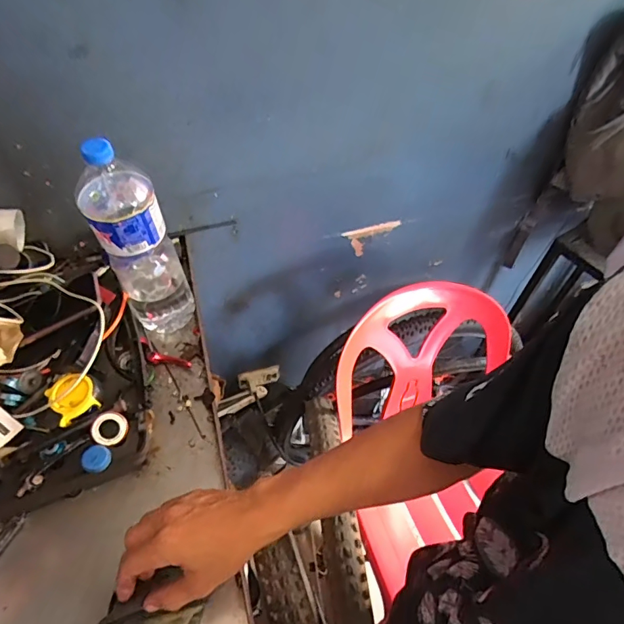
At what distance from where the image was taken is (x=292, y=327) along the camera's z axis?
118.8 centimetres

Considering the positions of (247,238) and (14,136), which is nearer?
(14,136)

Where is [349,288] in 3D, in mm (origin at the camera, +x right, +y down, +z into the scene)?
(92, -58, 1101)

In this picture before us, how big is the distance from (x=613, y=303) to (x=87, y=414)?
54.1cm

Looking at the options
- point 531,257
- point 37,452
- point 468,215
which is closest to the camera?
point 37,452

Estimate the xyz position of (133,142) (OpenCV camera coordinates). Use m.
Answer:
(-0.271, -0.256, 0.687)

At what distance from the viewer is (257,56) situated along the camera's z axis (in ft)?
2.188

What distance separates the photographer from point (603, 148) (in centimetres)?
84.7

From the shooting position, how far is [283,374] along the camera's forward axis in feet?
4.307

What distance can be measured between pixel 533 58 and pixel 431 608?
802 millimetres

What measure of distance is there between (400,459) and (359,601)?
336mm

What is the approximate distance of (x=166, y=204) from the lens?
0.780 m

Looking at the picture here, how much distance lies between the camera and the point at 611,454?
212 mm

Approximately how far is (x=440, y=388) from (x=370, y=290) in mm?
341

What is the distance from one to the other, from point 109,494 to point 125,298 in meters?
0.264

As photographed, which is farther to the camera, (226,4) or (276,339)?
(276,339)

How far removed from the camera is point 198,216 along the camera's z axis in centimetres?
80.6

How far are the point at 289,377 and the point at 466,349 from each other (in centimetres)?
53.2

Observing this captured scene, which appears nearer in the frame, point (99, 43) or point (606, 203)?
point (99, 43)

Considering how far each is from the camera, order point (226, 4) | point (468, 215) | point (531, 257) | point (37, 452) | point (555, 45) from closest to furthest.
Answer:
1. point (37, 452)
2. point (226, 4)
3. point (555, 45)
4. point (468, 215)
5. point (531, 257)

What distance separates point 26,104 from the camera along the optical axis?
1.954ft

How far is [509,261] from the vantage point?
121.6 cm

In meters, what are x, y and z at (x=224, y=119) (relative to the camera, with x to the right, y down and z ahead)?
(-0.142, -0.314, 0.739)
